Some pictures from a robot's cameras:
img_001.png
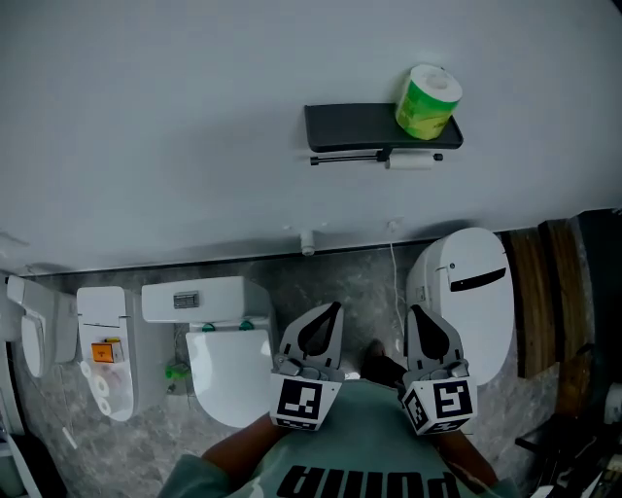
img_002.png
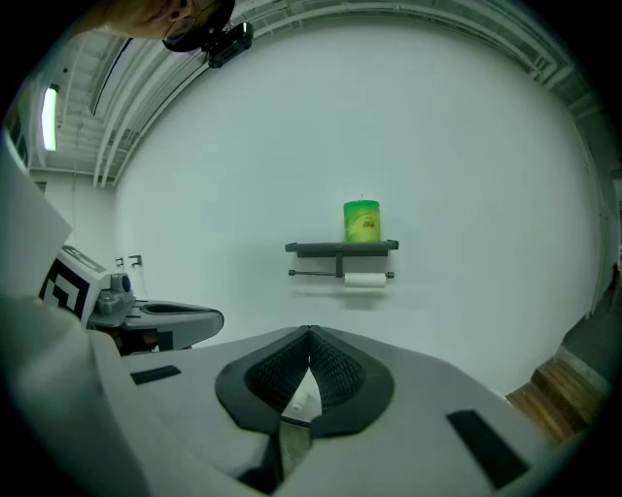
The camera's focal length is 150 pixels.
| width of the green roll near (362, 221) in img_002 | 9.1 cm |
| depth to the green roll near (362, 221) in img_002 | 33.7 cm |
